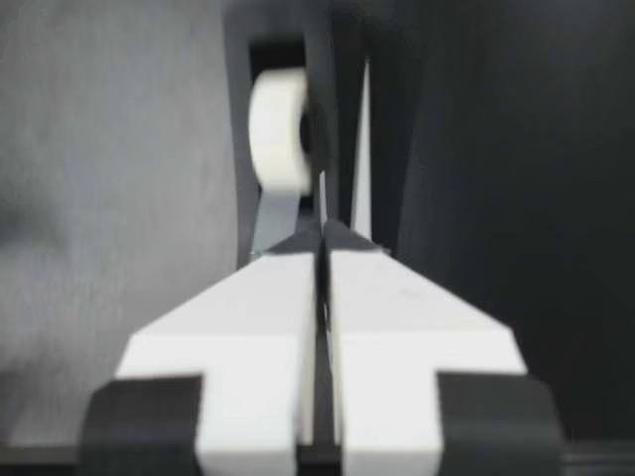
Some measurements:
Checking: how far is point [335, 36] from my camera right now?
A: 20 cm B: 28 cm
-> B
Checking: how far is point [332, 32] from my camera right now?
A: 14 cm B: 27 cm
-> B
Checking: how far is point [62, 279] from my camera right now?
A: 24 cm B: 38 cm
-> B
